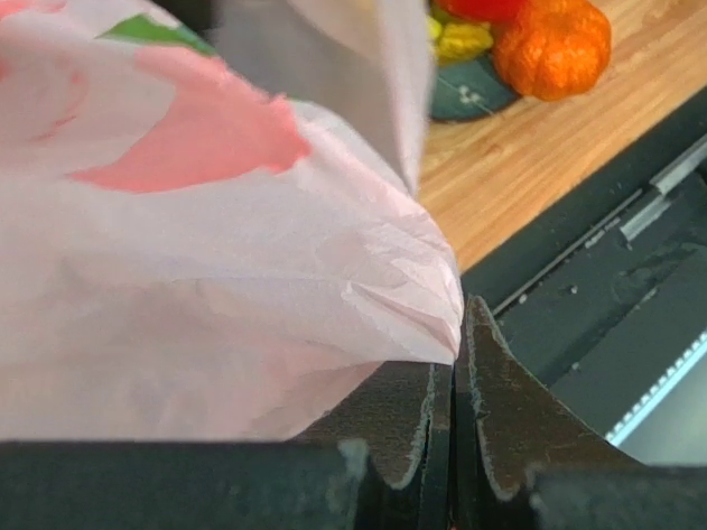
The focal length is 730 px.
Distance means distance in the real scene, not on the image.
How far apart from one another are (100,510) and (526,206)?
1.651ft

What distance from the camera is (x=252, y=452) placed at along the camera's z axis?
35mm

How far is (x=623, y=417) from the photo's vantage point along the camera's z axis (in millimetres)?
510

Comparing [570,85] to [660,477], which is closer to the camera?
[660,477]

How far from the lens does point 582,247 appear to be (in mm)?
525

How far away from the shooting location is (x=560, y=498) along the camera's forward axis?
0.113 ft

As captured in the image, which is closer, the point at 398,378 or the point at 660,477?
the point at 660,477

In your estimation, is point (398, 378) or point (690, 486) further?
point (398, 378)

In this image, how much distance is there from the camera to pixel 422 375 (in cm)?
10.3

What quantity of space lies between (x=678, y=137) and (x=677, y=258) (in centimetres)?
11.3

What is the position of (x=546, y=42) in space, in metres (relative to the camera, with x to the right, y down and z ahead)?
(0.124, -0.144, 0.450)

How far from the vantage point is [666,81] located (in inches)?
22.69

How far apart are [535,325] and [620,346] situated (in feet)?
0.24

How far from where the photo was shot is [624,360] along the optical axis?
51.7 cm

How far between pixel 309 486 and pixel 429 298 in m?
0.09

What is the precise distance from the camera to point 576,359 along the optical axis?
50.6 cm

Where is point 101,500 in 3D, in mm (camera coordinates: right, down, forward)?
(-11, 11, 36)

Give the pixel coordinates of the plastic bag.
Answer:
(102, 202)
